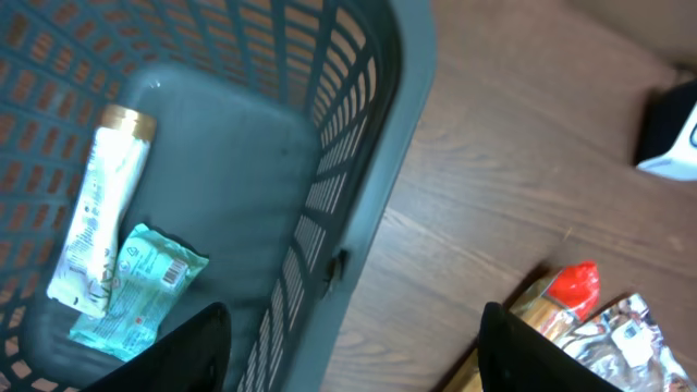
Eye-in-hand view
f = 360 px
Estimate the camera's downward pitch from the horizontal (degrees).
83

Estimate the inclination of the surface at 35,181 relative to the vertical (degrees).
9

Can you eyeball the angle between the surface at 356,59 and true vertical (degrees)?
6

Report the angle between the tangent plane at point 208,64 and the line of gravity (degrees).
4

